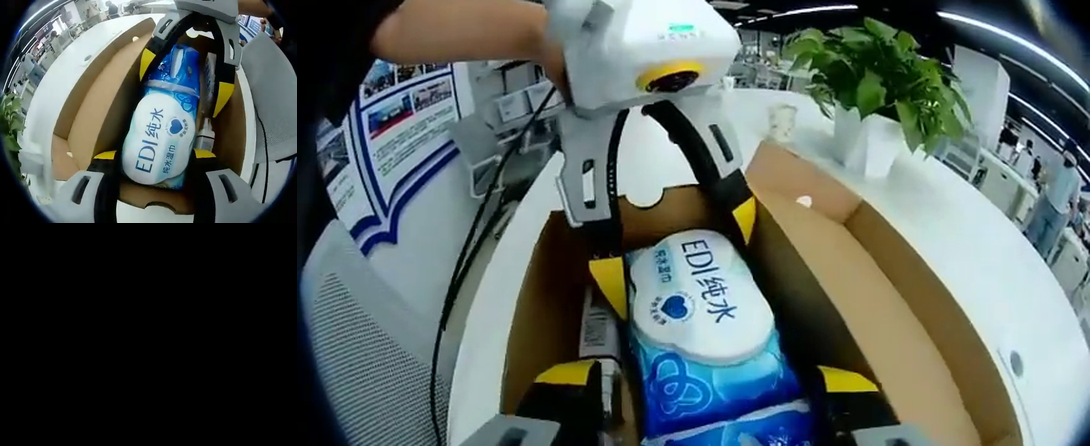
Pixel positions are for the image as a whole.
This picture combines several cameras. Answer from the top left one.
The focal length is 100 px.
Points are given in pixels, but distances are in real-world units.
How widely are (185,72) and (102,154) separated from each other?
163mm

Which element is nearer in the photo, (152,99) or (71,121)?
(152,99)

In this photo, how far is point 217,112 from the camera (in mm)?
104

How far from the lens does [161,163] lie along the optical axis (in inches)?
3.69

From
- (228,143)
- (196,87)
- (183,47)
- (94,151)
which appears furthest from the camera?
(183,47)

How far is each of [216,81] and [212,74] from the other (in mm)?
64

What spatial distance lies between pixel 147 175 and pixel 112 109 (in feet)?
0.272

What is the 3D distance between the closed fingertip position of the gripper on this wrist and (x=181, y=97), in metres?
0.078

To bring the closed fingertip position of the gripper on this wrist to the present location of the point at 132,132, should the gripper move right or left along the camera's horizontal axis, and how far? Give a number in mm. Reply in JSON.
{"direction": "left", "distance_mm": 21}

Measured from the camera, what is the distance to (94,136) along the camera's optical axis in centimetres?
8.7

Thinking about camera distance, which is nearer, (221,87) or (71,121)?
(221,87)

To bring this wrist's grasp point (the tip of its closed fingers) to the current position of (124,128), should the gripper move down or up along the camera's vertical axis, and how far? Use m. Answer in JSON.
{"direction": "up", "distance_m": 0.024}

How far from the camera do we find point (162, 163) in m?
0.094

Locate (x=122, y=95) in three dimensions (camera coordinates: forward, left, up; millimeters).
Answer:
(110, 35, 14)

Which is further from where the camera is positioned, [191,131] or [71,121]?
[71,121]

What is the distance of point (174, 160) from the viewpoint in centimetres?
9.4

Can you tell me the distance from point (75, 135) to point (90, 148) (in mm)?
93

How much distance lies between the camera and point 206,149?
0.122m

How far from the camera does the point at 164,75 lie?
0.146 meters

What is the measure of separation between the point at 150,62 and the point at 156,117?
0.069 meters

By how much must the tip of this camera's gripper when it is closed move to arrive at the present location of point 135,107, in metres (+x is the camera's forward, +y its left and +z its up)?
(0.017, 0.023, 0.051)

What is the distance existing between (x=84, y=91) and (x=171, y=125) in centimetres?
20.6

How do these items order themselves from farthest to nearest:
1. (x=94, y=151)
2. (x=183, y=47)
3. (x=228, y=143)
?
(x=183, y=47) > (x=228, y=143) > (x=94, y=151)

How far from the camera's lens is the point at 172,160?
0.307 ft

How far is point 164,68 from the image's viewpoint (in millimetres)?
150

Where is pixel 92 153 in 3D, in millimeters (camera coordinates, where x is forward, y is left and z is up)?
(76, 60, -45)

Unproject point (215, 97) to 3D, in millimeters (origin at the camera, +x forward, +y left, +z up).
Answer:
(98, -74, 13)
